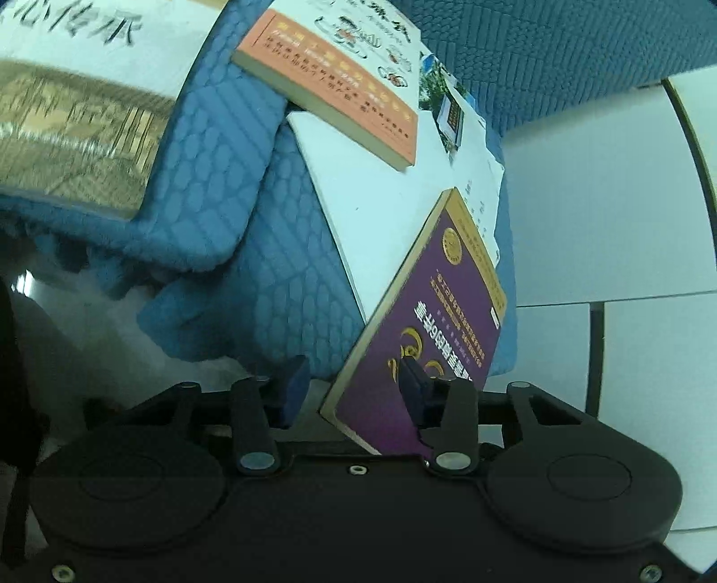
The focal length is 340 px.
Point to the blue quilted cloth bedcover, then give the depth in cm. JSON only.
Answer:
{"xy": [215, 179], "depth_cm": 15.5}

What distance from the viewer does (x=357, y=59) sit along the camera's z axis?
8.53 inches

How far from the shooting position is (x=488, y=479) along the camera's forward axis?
0.052m

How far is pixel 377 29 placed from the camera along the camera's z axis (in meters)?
0.245

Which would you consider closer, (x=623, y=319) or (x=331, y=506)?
(x=331, y=506)

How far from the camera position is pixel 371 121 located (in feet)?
0.724

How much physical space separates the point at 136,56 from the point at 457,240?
0.923ft

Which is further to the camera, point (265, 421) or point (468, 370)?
point (468, 370)

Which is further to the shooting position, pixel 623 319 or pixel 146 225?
pixel 623 319

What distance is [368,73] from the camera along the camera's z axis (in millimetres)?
224

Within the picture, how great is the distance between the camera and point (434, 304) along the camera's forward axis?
260 mm

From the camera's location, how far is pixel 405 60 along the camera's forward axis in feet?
0.869

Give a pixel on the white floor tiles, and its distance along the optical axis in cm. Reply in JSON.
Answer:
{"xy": [596, 193], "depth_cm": 44.1}

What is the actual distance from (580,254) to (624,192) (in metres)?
0.135

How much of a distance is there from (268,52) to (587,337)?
21.84 inches

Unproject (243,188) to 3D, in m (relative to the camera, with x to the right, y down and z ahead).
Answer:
(-0.060, -0.051, 0.167)

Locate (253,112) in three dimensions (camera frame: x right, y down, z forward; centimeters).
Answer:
(-6.1, -10.1, 17.4)

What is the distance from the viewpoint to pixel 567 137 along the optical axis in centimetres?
47.3

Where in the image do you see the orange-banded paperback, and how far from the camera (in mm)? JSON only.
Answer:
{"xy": [331, 85], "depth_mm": 198}

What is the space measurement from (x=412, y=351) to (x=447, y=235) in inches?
4.26
